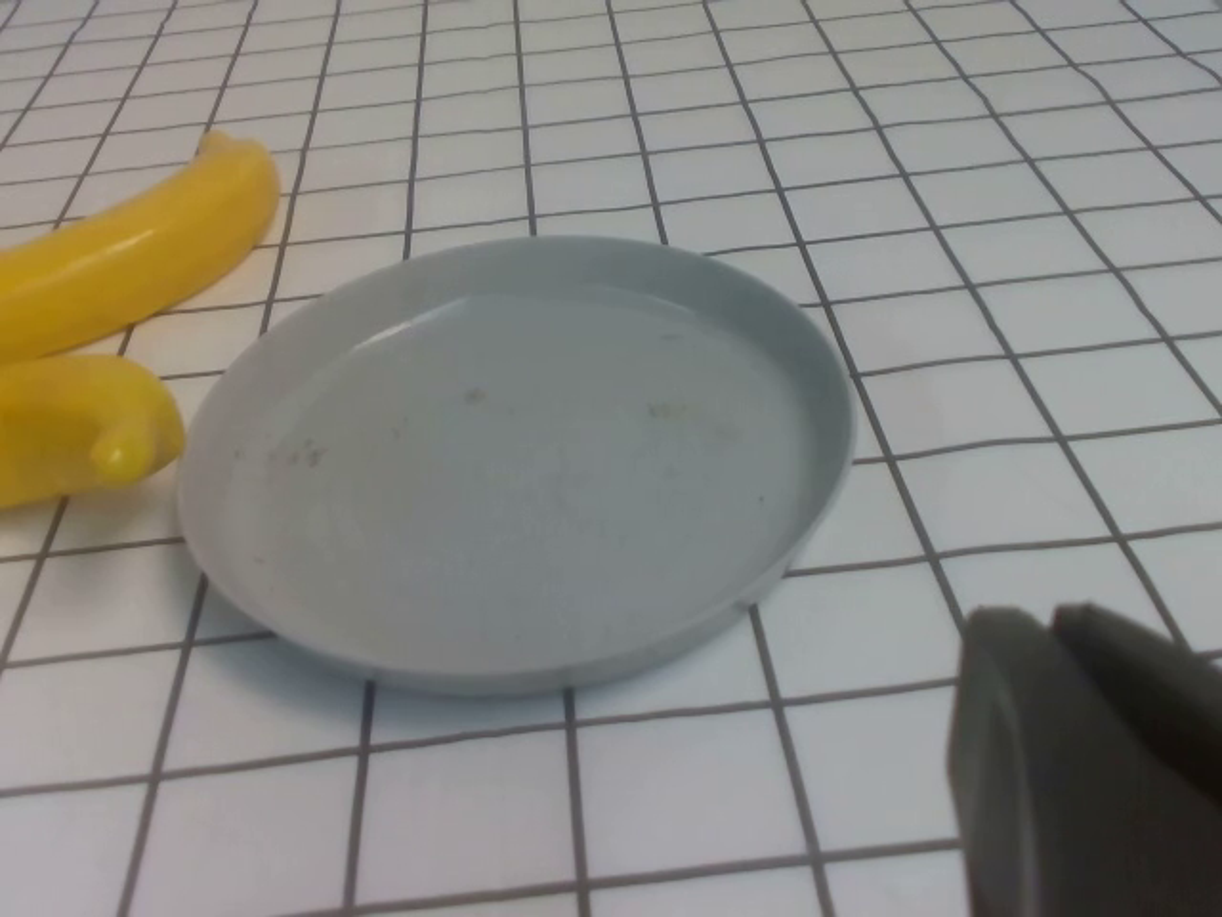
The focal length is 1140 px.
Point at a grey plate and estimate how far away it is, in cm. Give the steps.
Position in the image: (518, 461)
Endpoints: (180, 500), (854, 432)
Apparent size = sqrt((854 - 180)**2 + (500 - 432)**2) = 677 px
Physical size ~ 18.2 cm
Distance from the camera = focal length * physical size / apparent size = 1140 * 18.2 / 677 = 30.6 cm
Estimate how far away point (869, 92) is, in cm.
49.4
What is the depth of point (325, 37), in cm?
58.3
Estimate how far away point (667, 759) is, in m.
0.257
